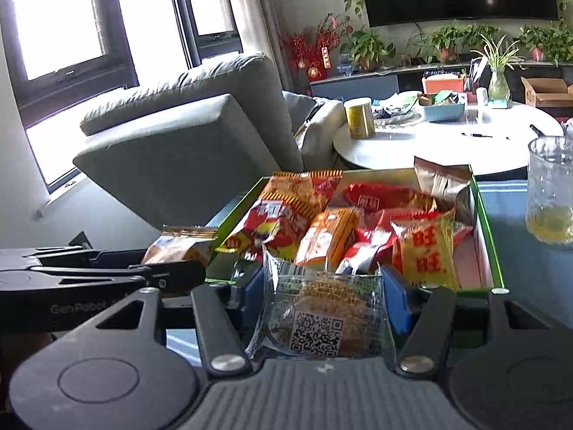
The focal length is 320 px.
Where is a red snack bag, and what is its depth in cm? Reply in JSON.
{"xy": [371, 197], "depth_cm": 33.2}
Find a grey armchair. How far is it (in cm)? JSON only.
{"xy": [176, 148], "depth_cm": 61.4}
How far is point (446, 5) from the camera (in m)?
2.056
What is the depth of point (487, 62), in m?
1.089
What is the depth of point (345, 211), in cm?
30.0
